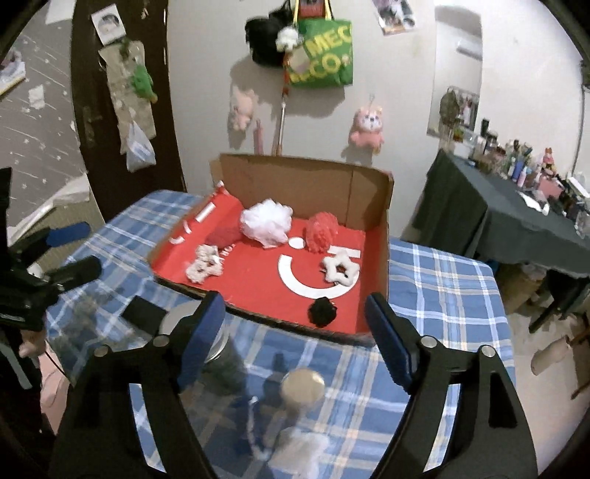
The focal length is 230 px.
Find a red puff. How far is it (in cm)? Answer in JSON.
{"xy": [322, 231], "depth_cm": 39.3}
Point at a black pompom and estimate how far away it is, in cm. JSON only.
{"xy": [323, 311], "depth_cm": 28.3}
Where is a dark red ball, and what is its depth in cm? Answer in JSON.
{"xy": [223, 234], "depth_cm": 40.6}
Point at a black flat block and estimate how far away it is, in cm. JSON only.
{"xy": [143, 310], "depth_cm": 23.1}
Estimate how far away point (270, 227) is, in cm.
39.1
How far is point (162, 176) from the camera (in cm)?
150.5
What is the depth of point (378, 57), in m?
0.85
